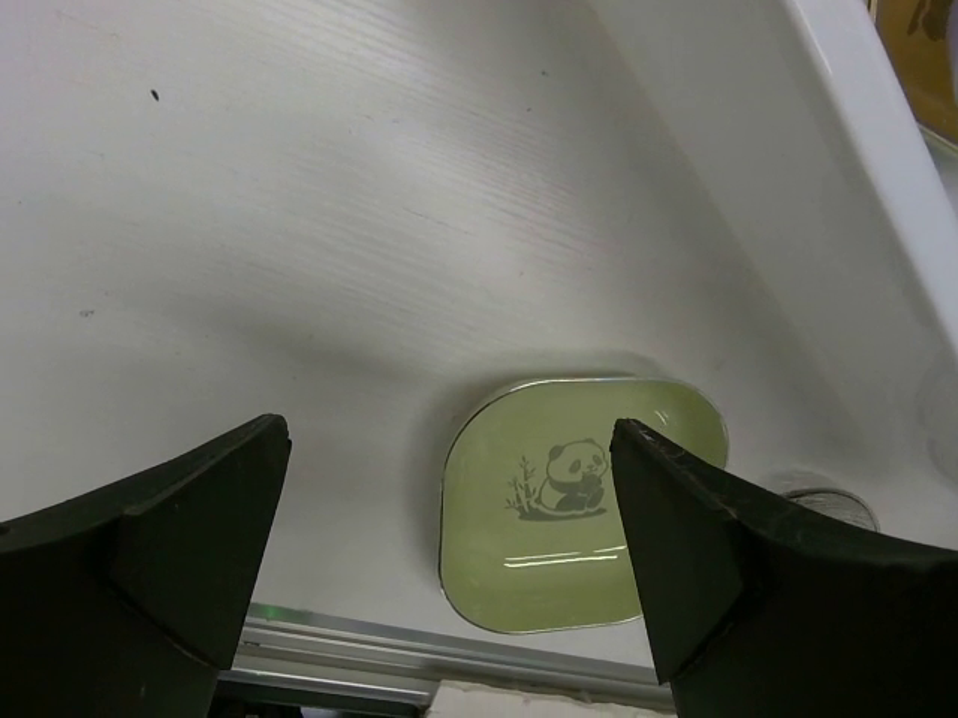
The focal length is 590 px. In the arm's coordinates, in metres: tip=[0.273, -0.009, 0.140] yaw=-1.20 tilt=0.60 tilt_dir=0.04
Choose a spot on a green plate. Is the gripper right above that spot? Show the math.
Green plate: at (577, 524)
Where the gripper would land: (398, 314)
Error right in the image ≈ 0.094 m
Error up in the image ≈ -0.125 m
Image right, in the arm's axes = (cos(yaw), sin(yaw)) = (cos(-1.20), sin(-1.20)) = (0.362, -0.932)
Image up, in the arm's axes = (-sin(yaw), cos(yaw)) = (0.932, 0.362)
Move = error right × image right + error up × image up = 0.094 × (0.362, -0.932) + (-0.125) × (0.932, 0.362) = (-0.082, -0.133) m
New position = tip + move = (0.273, -0.009) + (-0.082, -0.133) = (0.191, -0.142) m
Length of the move = √((-0.082)² + (-0.133)²) = 0.156 m
Lined up (within 0.02 m)? 0.156 ≥ 0.02, so no
